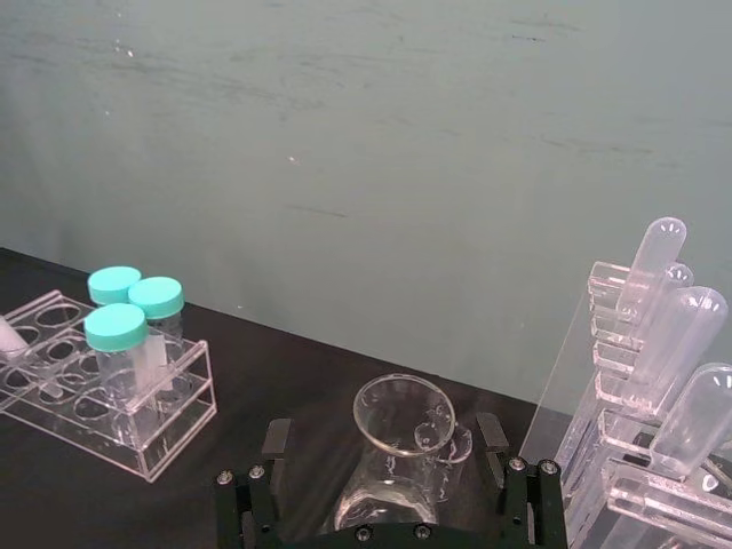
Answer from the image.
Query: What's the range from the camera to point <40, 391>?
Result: Roughly 0.36 m.
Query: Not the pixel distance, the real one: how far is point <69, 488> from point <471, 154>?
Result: Roughly 0.61 m.
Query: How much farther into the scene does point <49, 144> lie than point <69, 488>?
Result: Roughly 0.66 m.
